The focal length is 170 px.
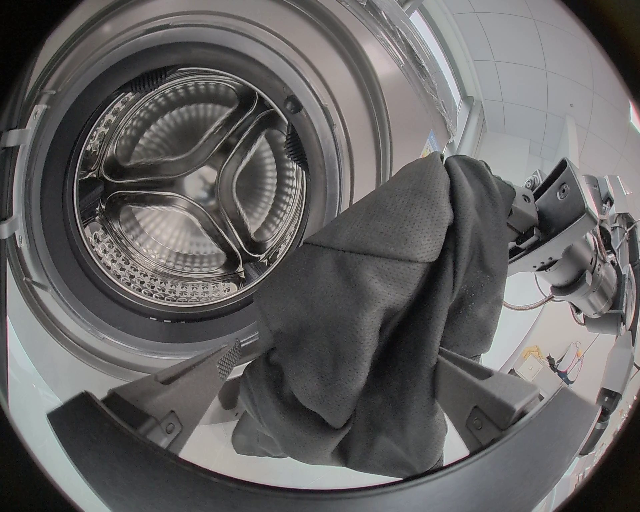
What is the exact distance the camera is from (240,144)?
32.7 cm

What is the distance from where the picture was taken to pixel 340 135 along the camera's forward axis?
152mm

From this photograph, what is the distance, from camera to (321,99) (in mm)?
121

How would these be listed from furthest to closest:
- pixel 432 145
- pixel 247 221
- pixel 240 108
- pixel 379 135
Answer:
1. pixel 247 221
2. pixel 240 108
3. pixel 432 145
4. pixel 379 135

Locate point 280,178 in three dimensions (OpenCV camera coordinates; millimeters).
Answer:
(-102, -206, 430)

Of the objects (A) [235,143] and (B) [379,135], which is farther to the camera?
(A) [235,143]

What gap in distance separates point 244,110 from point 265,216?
273mm

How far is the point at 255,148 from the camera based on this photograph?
356 mm

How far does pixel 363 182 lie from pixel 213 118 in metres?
0.37

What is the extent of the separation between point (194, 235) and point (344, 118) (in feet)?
1.34

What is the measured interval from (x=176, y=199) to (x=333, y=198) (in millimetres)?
363

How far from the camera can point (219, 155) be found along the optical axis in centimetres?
31.4

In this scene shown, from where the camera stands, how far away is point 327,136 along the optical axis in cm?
14.0

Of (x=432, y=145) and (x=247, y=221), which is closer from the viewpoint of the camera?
(x=432, y=145)

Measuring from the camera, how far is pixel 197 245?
1.243ft

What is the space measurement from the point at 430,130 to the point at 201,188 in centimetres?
45.4

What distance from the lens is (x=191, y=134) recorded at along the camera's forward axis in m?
0.27

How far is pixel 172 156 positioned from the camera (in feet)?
0.86

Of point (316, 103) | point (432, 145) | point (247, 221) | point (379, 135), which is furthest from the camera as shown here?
point (247, 221)

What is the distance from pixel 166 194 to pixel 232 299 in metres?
0.29

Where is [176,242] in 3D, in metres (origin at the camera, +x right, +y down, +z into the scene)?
(-0.341, -0.032, 0.341)

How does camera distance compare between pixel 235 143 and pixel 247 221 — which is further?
pixel 247 221

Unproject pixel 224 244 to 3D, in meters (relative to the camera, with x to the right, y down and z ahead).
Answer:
(-0.248, -0.030, 0.418)
